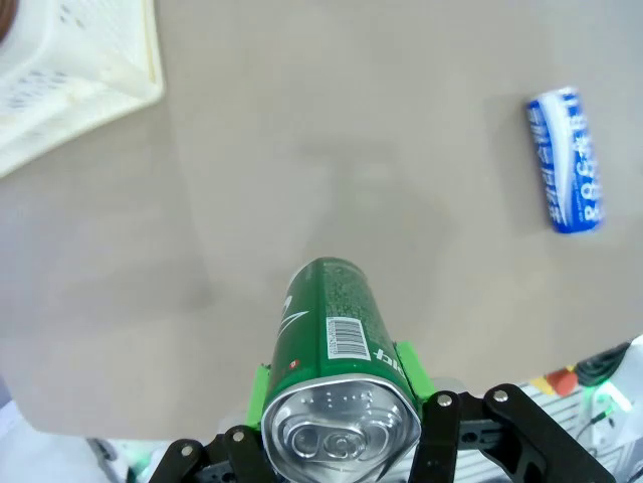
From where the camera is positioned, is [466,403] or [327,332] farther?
[327,332]

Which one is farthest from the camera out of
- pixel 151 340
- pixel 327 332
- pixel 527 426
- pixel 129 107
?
pixel 151 340

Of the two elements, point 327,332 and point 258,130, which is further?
point 258,130

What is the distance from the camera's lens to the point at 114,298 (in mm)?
314

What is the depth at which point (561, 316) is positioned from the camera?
0.357 meters

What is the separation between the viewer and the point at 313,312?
0.472 ft

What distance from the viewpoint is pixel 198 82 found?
11.07 inches

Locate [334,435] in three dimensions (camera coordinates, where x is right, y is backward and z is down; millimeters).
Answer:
(5, -99, 55)

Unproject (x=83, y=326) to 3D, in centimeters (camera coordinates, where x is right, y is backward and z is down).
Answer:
(-23.9, -31.6, 7.9)

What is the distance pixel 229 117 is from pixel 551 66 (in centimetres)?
33.3

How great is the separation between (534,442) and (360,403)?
5.4 cm

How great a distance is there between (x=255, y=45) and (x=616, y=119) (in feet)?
1.370

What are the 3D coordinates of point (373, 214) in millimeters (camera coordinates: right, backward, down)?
(50, -317, -30)

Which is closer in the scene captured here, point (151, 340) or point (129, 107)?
point (129, 107)

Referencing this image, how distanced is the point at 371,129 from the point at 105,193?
0.246 meters

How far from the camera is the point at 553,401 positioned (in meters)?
0.493

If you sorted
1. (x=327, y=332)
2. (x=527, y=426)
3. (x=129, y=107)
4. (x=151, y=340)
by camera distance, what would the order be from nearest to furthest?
(x=527, y=426), (x=327, y=332), (x=129, y=107), (x=151, y=340)

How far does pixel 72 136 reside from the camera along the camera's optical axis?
279 millimetres

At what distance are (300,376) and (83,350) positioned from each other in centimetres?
33.2

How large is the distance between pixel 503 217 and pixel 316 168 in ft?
0.619

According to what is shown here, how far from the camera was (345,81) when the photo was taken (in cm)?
29.1

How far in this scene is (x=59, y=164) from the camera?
0.930 feet

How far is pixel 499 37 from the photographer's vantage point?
0.288m
